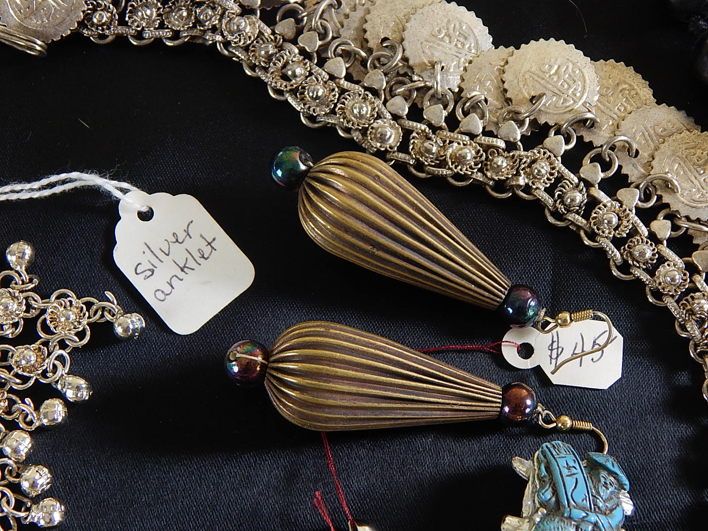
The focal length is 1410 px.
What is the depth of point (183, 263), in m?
0.263
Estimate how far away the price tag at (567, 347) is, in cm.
27.5
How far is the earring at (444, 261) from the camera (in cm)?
27.3
